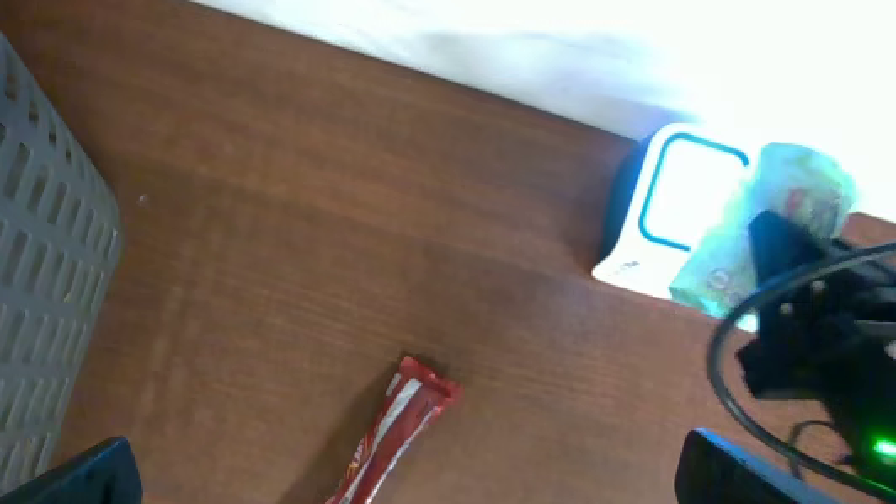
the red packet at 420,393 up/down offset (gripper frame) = 20.9cm down.
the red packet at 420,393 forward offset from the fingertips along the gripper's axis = 28.2cm.
